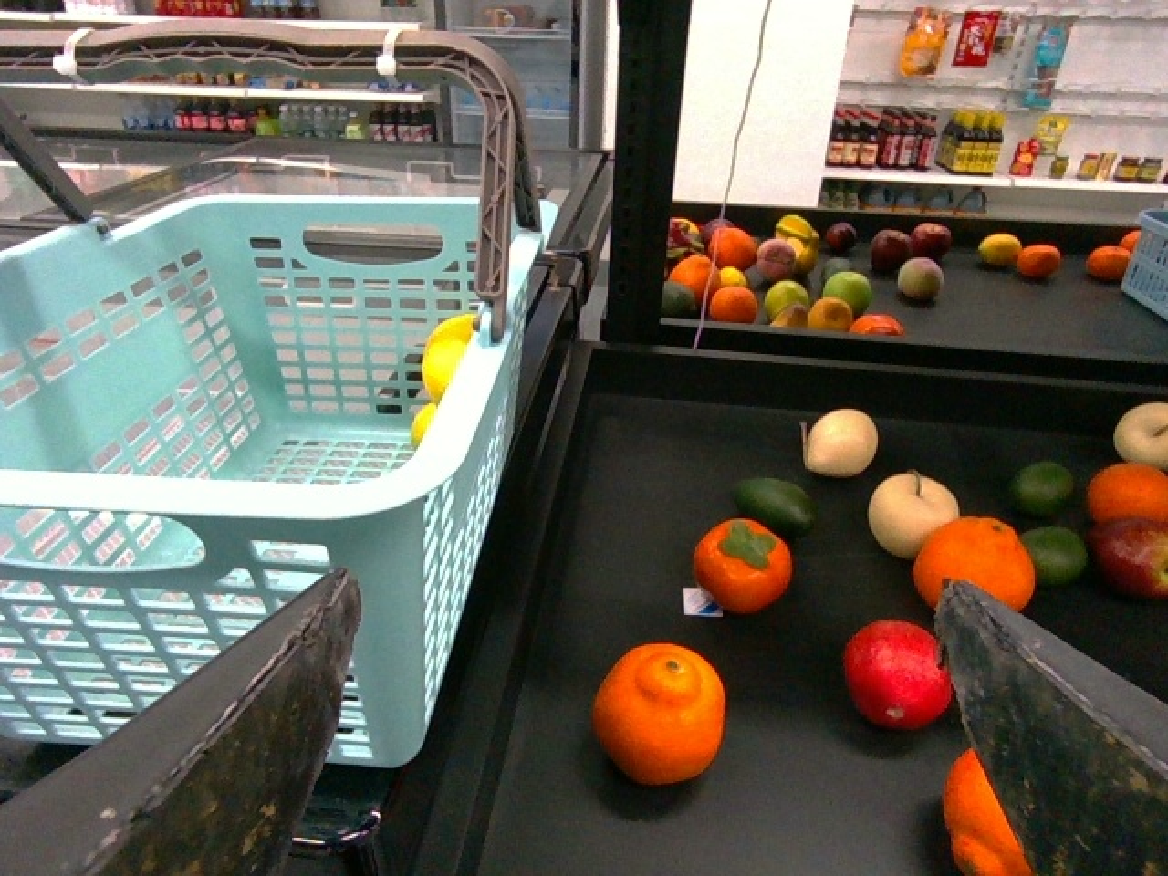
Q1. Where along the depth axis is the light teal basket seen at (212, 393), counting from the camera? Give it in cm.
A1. 52.1 centimetres

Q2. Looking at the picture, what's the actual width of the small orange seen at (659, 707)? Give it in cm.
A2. 8.8 centimetres

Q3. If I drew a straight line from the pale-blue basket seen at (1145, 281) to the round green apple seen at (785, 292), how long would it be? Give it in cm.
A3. 76.0 centimetres

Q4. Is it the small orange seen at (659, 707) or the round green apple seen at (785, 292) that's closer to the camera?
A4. the small orange

